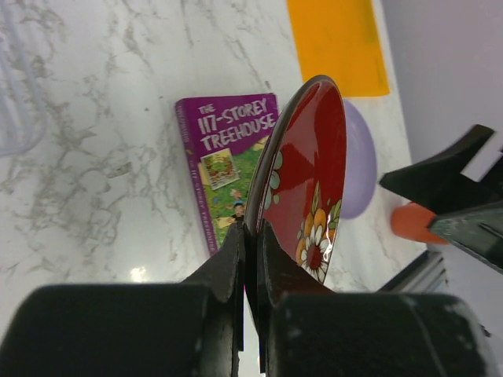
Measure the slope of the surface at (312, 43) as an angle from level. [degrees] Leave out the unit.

2

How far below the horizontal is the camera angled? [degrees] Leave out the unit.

52

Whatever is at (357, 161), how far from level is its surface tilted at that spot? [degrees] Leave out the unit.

14

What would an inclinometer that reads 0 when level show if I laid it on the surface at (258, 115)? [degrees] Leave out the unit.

6

